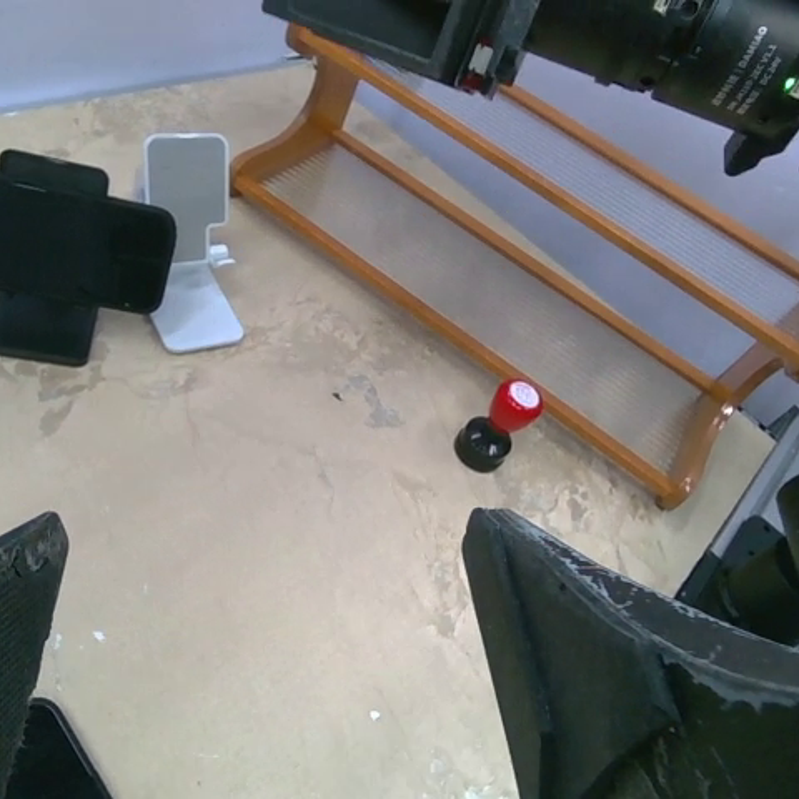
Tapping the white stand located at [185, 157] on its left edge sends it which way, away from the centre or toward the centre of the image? toward the centre
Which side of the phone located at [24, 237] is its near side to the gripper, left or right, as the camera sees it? right
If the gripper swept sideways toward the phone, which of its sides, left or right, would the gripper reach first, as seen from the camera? right
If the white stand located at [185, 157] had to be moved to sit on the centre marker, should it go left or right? right
